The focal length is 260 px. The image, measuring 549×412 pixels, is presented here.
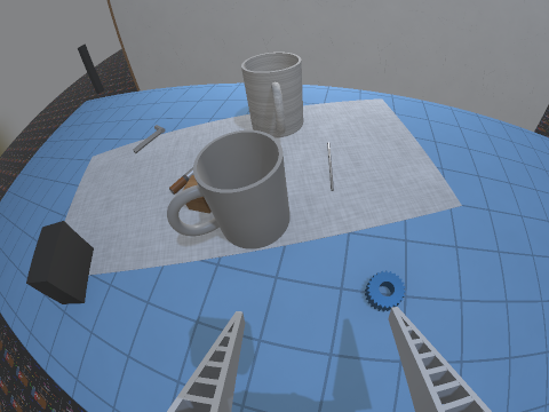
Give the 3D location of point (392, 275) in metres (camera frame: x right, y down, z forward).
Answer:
(0.094, 0.056, 0.186)

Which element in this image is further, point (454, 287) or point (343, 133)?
point (343, 133)

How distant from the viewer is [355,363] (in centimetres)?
15.9

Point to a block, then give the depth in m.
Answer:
[61, 264], 0.191 m

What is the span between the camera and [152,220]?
0.266m

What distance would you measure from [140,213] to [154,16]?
2.163ft

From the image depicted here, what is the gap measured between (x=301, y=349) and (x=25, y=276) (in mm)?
387

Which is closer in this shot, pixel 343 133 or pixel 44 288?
pixel 44 288

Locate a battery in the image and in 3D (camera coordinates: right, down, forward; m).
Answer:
(181, 182), at (-0.108, -0.027, 0.283)

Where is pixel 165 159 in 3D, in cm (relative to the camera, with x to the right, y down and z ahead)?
(-15.2, -6.3, 32.9)

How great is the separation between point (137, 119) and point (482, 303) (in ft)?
1.875

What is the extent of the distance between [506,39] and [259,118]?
0.633 m

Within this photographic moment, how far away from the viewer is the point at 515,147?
0.277 m

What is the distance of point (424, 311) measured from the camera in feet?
0.565

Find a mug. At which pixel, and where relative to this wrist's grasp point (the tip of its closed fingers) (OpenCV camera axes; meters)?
[241, 207], offset (-0.046, -0.060, 0.054)

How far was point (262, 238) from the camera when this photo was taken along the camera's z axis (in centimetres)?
21.9

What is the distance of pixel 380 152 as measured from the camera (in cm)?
28.9

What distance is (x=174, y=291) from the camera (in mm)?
213

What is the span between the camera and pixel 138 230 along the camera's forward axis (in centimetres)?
26.0

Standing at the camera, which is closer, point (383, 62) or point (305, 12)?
point (305, 12)

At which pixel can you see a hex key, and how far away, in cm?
(151, 139), 36.0 cm

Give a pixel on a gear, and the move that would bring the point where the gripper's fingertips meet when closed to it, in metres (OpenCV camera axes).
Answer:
(388,283), offset (0.068, 0.002, 0.057)
